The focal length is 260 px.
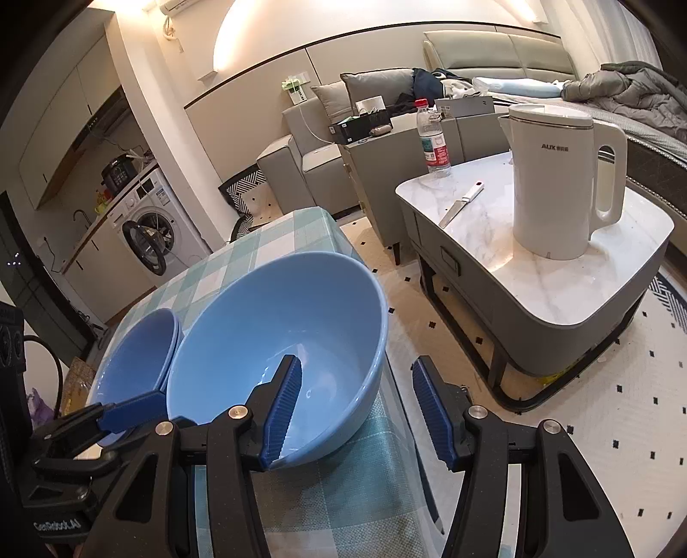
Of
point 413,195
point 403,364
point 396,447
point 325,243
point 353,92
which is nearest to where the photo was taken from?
point 396,447

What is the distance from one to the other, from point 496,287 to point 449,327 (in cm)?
40.2

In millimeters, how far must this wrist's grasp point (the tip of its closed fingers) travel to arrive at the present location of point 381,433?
77

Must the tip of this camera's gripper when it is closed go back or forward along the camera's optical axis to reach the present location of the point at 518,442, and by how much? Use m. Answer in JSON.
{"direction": "back", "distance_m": 0.069}

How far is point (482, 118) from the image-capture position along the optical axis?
63.7cm

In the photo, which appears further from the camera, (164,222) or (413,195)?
(164,222)

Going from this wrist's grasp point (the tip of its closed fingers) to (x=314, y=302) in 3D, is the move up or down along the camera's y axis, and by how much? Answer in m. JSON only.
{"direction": "up", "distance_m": 0.032}

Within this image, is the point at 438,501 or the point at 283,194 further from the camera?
the point at 283,194

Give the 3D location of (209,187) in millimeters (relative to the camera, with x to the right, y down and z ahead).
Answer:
(-1085, -808, 1606)

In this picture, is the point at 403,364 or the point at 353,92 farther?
the point at 353,92

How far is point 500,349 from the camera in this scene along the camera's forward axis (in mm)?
417

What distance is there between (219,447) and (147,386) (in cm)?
29.0

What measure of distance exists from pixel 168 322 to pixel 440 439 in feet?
0.916

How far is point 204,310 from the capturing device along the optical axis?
198 mm

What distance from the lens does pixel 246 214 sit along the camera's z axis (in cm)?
203.2

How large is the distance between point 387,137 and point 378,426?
0.746 m

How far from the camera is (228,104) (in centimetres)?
143.0

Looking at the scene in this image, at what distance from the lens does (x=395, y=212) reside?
0.831 meters

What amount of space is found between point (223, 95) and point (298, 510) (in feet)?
7.568

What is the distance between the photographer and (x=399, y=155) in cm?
70.0

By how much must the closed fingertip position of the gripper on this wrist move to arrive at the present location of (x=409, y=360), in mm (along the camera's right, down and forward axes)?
(149, 140, 581)

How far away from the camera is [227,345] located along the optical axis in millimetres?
204

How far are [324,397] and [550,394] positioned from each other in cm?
58.8

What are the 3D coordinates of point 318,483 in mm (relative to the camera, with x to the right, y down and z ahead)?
(-27, 135, 155)

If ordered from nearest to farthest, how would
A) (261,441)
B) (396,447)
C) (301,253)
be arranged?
(261,441) → (396,447) → (301,253)

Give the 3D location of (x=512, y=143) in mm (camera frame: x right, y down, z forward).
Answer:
(232, -228, 290)

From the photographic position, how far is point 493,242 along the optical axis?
399 millimetres
